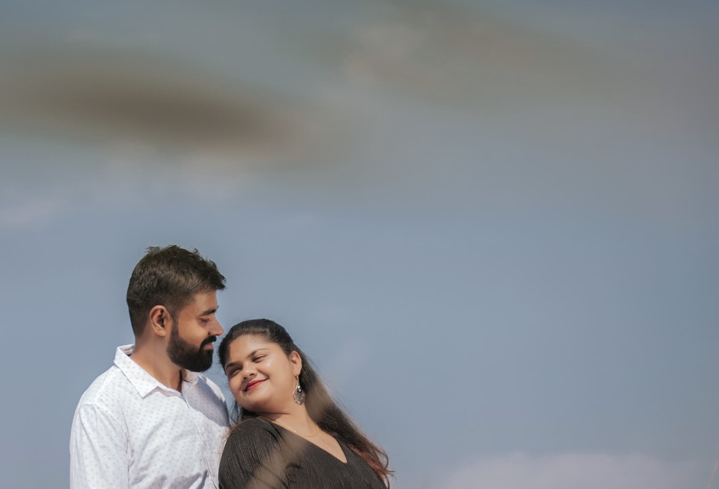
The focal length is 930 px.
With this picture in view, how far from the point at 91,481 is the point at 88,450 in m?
0.14

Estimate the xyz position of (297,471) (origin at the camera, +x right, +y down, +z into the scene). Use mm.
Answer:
(-287, 1029, 4171)

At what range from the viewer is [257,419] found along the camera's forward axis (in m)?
4.35

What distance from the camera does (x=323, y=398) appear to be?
15.8ft

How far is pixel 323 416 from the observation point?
480 cm

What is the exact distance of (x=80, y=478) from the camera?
3799 millimetres

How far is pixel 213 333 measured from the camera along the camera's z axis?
14.6 feet

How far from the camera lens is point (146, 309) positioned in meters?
4.41

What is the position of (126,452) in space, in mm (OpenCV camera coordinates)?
(-1010, 915, 3931)

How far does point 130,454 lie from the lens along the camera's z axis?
155 inches

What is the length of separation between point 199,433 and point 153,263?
874 millimetres

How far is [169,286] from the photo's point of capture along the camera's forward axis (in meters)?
4.40

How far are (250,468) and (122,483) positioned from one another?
1.89ft

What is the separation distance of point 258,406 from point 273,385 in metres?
0.13

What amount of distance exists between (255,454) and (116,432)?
627 mm

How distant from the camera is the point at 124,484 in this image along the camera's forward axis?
3.84 meters

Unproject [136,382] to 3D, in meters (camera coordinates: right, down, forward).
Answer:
(-1.02, 0.65, 4.15)

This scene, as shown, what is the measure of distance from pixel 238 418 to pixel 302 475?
2.19 ft
